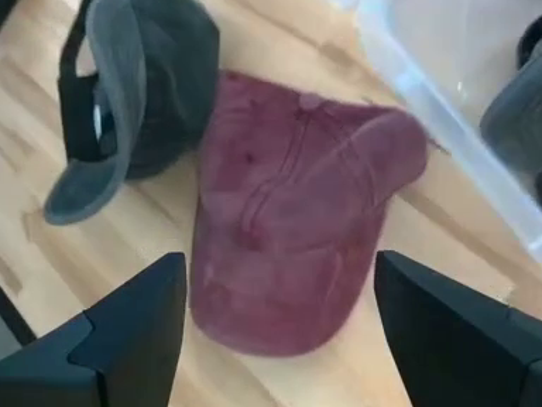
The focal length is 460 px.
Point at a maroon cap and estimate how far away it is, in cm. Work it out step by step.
Position in the image: (309, 157)
Edge pixels: (268, 355), (325, 100)
Size in the image = √((325 - 268)² + (355 - 100)²) = 261 px
Real size ≈ 19.6 cm
Depth = focal length · real size / size in the image = 460 · 19.6 / 261 = 34.5 cm
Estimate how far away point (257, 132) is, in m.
0.363
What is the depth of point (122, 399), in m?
0.062
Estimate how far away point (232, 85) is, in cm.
36.6
